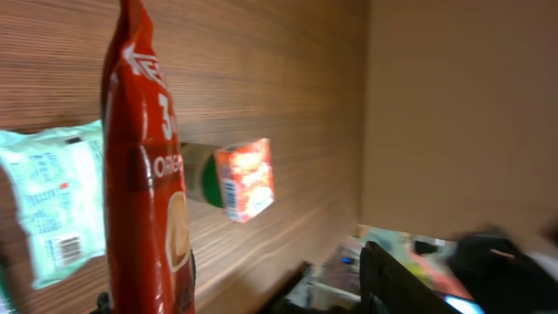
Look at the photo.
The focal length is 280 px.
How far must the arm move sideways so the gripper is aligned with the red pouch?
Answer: left by 2.8 centimetres
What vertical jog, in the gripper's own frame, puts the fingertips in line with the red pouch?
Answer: up by 3.5 centimetres
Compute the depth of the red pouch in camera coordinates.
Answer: approximately 6.0 centimetres
